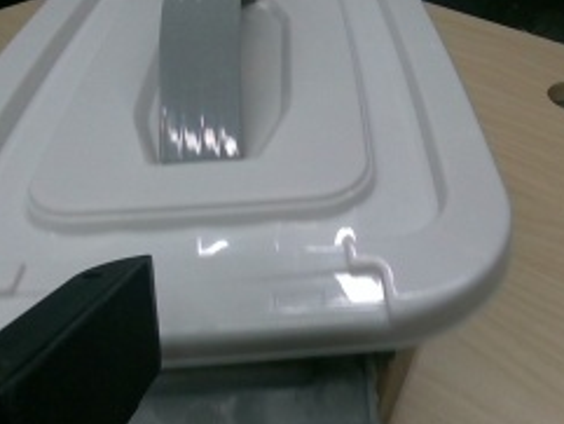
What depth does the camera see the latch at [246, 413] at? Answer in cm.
About 22.7 centimetres.

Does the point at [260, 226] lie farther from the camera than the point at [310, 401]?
no

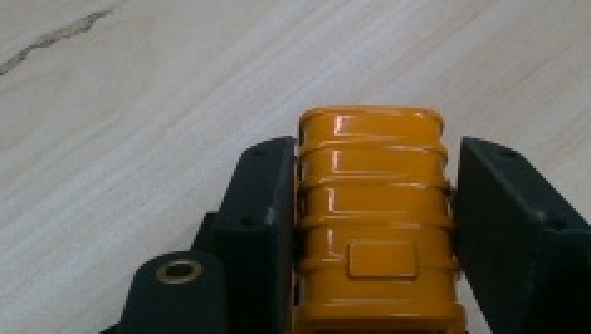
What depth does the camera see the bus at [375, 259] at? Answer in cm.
About 8.8 centimetres.

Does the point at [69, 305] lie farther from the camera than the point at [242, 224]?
yes

